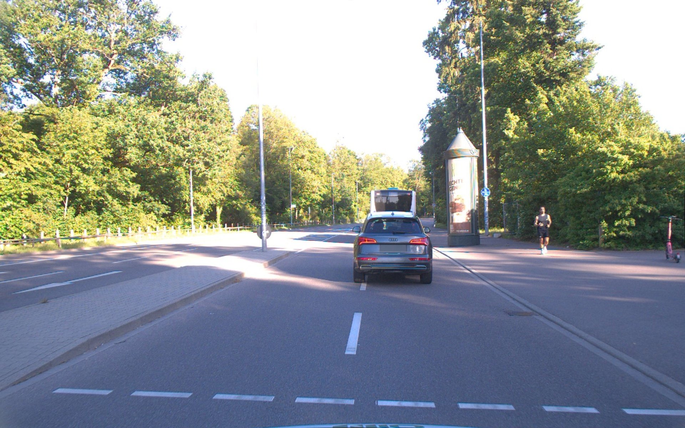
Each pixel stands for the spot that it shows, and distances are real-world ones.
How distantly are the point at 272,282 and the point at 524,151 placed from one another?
1800 cm

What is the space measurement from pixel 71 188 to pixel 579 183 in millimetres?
36843

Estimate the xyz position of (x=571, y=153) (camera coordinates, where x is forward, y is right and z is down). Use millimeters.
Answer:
(26423, 10233, -2472)

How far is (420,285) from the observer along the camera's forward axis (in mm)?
13512

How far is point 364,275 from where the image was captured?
12.7m

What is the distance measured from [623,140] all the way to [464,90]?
111ft

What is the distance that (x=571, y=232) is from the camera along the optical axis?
910 inches

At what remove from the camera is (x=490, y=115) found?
41.9 metres

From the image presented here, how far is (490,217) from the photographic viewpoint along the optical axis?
1810 inches

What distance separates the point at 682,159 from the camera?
20.5 m

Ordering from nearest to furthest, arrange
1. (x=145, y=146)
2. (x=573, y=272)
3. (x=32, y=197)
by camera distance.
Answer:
(x=573, y=272) < (x=32, y=197) < (x=145, y=146)

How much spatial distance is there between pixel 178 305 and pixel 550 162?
20.6 meters

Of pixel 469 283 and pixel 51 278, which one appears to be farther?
pixel 51 278

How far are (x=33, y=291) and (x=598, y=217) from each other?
18.4 meters

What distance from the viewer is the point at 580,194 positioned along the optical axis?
22326 mm

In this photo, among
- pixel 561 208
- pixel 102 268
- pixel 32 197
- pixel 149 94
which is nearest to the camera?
pixel 102 268

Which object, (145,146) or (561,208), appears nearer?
(561,208)

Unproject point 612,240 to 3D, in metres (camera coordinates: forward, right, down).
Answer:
(20.93, 9.61, 1.05)

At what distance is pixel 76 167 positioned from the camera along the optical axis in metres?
47.6

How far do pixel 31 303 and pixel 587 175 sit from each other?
65.0ft

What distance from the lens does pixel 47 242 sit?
3291cm

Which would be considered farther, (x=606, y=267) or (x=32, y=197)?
(x=32, y=197)

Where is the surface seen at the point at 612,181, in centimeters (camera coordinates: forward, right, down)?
(2114, 970, -103)
